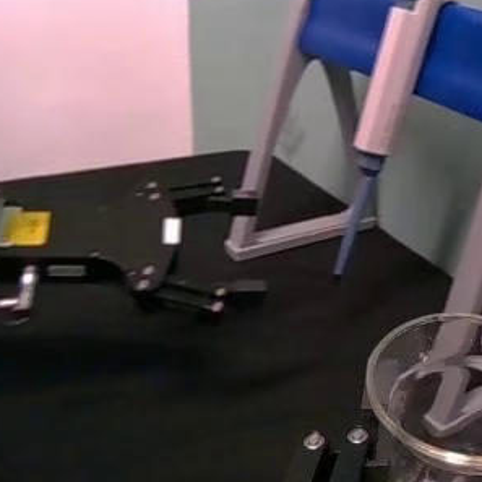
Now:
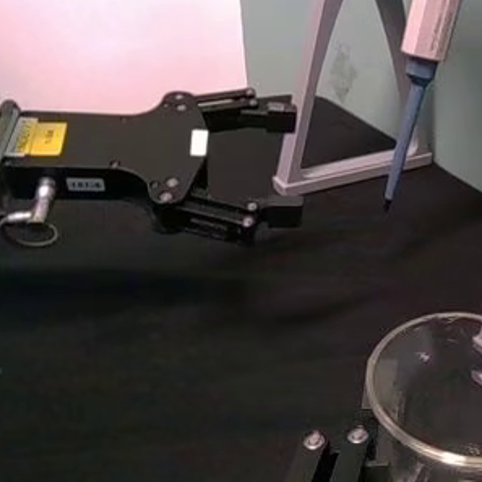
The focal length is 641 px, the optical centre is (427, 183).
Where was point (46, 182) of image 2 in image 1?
[30, 270]
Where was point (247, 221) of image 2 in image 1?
[216, 306]
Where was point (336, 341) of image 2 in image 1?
[289, 407]
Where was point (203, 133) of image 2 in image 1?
[175, 222]
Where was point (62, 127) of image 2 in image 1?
[45, 217]
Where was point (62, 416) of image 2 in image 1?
out of view
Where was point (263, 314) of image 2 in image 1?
[221, 380]
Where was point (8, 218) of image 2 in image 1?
out of view
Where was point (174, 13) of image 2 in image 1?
[124, 64]
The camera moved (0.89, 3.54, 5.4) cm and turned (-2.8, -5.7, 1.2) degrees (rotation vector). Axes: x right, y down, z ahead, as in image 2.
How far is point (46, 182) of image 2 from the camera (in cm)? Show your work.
Match in image 1: (30, 270)
Lens distortion: too large to triangulate
Depth ≈ 32.0 cm
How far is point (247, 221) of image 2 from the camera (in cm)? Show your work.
Match in image 1: (216, 306)
Lens distortion: small
Without the rotation = (216, 306) rotated by (2.8, 5.7, -1.2) degrees = (288, 275)
Shift in y = 275 - 221 = 54 px
Pixels from centre = 275 - 183 = 92 px
Depth = (focal length * move down - pixels from centre * move ahead) / shift = (641 * 3.54 - 92 * 5.4) / 54 = (2269.14 - 496.8) / 54 = 1772.34 / 54 = 32.8 cm
